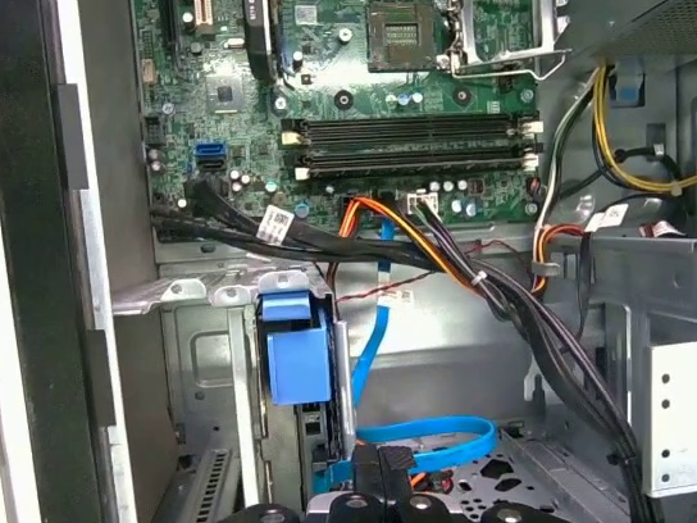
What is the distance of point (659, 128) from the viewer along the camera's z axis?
0.352 m

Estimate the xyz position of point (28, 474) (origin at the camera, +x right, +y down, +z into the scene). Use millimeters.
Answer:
(-100, 66, 155)

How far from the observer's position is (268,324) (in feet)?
0.589

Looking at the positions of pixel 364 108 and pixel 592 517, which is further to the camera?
pixel 364 108

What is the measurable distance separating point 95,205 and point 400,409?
0.834ft

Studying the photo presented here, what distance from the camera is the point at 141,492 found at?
23.1cm

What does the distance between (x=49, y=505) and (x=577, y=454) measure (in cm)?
28.8

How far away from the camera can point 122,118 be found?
0.864 feet

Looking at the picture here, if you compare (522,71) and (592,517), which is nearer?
(592,517)

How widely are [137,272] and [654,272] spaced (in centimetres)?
25.7

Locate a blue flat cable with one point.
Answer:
[437, 426]

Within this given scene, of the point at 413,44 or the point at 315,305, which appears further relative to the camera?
the point at 413,44

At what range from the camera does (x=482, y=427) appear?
0.218m

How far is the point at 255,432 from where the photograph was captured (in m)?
0.184

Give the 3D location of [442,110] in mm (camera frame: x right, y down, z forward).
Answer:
(59, -95, 323)

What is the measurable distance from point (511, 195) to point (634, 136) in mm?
102

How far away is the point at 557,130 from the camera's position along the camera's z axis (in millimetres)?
330

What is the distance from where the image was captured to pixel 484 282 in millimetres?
272
